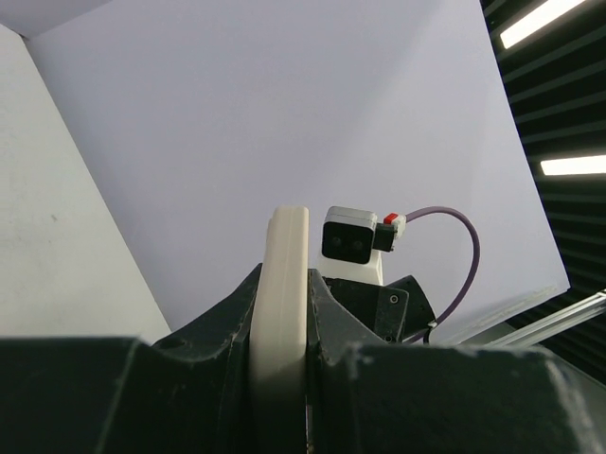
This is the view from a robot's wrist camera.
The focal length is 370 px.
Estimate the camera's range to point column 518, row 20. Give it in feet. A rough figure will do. 7
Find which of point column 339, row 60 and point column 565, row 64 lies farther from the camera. point column 565, row 64
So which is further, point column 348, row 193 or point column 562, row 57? point column 562, row 57
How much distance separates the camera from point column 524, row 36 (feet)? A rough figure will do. 7
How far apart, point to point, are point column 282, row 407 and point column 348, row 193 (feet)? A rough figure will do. 3
